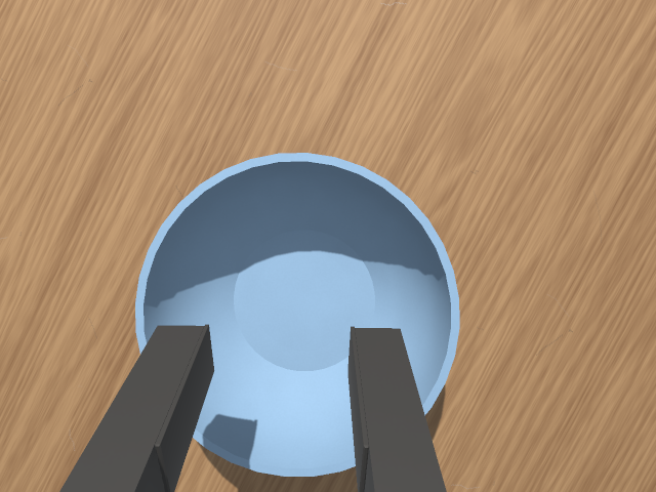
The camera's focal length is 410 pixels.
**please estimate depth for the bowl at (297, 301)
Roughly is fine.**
18 centimeters

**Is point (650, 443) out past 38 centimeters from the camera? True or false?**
False

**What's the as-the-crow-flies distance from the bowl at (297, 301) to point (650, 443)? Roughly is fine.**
17 centimeters

